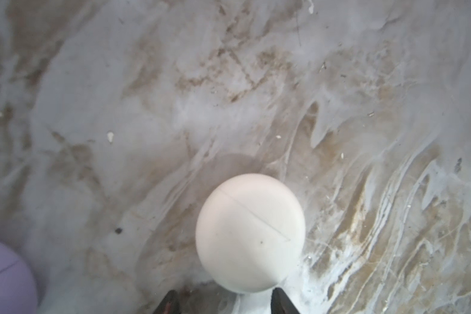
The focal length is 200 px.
### Looking at this frame, how far are the fingertips from the white charging case seen at (250,231) (millimeters)? Leave out the unit.
38

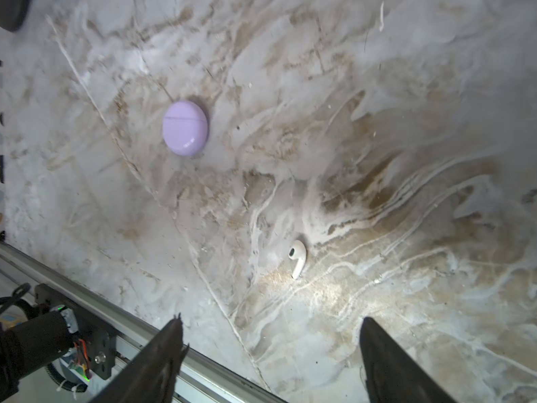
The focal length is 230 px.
### Looking at this frame, how far are the fingertips from the white earbud seen at (297,258) (millimeters)? Leave out the unit.
101

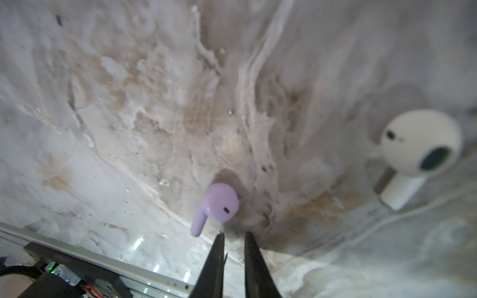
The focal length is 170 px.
### Looking at this frame, how far are the fingertips from the white earbud seen at (418,152) (millimeters)? Leave out the unit.
86

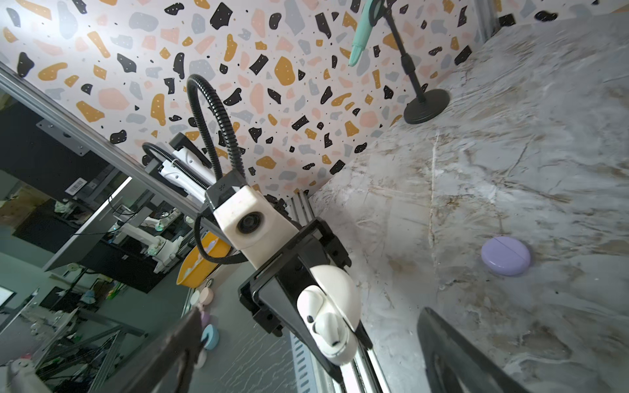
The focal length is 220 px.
### Looking at this frame, how far are the fingertips from the closed lavender round case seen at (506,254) (millimeters)? Leave out the unit.
322

